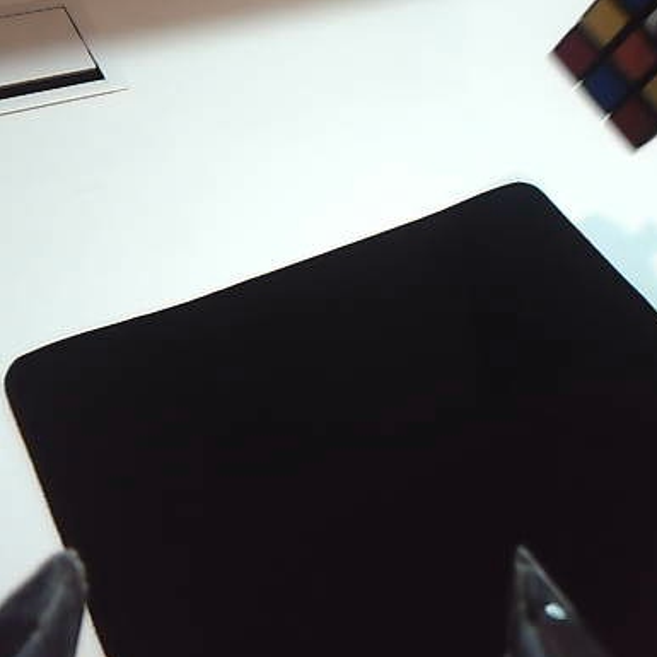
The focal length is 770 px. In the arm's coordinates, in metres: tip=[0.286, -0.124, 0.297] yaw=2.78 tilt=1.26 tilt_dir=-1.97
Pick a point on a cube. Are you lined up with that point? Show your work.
Cube: pixel (647, 43)
Where the gripper would land if lowered vertically: below the picture
Offset right in the picture ≈ 0.125 m
Offset up in the picture ≈ 0.245 m
Picture right, in the arm's axes = (cos(yaw), sin(yaw)) = (cos(2.78), sin(2.78)) = (-0.935, 0.354)
Picture up, in the arm's axes = (-sin(yaw), cos(yaw)) = (-0.354, -0.935)
Move = offset right × picture right + offset up × picture up = 0.125 × (-0.935, 0.354) + 0.245 × (-0.354, -0.935) = (-0.204, -0.185) m
Goal = tip + move = (0.286, -0.124) + (-0.204, -0.185) = (0.082, -0.309) m
Distance to move = √((-0.204)² + (-0.185)²) = 0.275 m
Lined up (within 0.02 m)? 0.275 ≥ 0.02, so no
